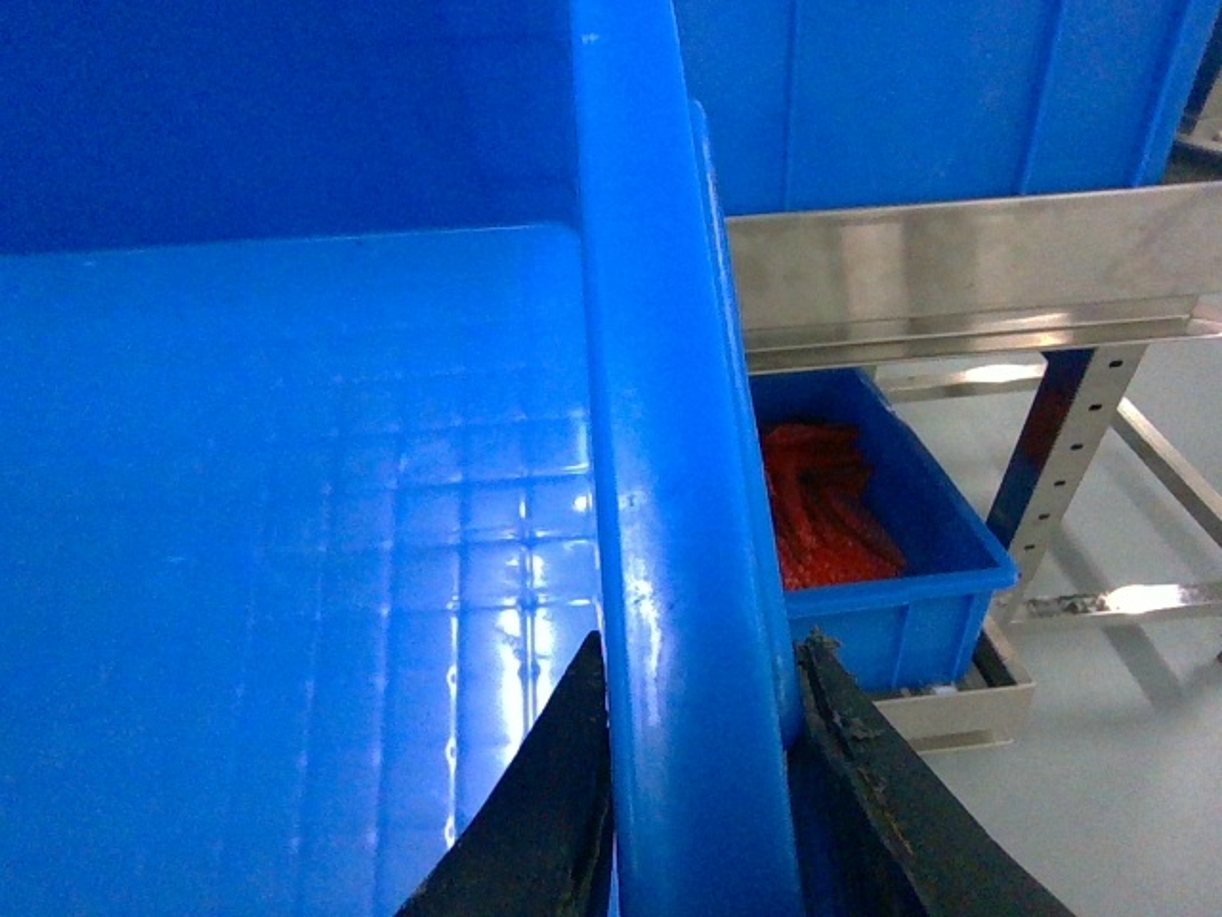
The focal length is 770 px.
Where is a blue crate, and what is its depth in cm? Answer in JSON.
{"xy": [905, 631], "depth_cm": 81.0}
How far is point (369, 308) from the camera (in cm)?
27.3
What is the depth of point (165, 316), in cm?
26.6
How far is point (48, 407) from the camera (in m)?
0.255
